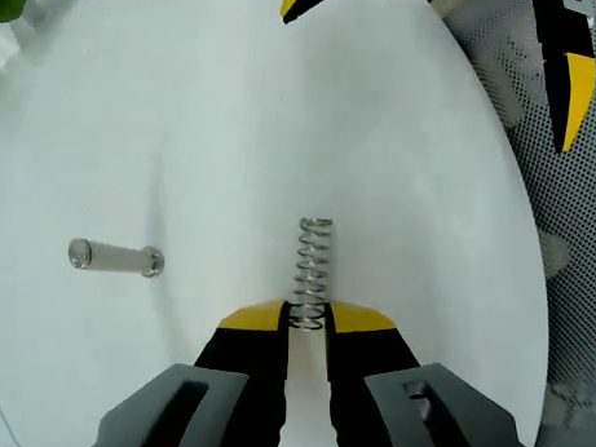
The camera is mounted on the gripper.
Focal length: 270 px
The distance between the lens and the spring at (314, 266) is 13.1 cm.
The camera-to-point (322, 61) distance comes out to 15.4 cm.
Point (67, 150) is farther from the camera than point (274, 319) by 5.2 cm.
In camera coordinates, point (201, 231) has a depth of 13.7 cm.
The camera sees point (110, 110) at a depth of 15.2 cm.
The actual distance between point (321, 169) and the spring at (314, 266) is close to 5.0 cm.
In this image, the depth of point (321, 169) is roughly 14.1 cm.
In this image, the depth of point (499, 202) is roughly 13.6 cm.
